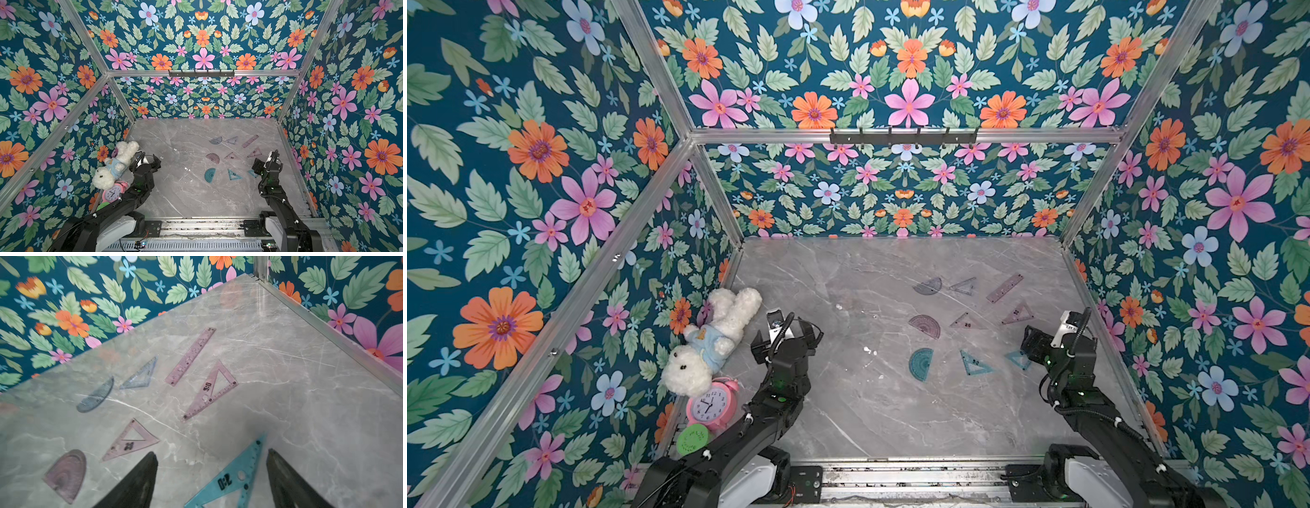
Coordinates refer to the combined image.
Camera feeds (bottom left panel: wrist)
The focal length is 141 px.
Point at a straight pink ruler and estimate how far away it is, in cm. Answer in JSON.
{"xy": [189, 357], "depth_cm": 30.8}
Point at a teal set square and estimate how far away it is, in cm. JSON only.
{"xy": [250, 458], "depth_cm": 17.7}
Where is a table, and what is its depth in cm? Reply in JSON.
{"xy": [305, 408], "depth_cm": 18.8}
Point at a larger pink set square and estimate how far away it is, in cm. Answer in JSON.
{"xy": [206, 392], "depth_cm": 24.8}
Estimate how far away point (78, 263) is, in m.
0.338
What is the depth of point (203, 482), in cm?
17.9
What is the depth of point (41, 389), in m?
0.433
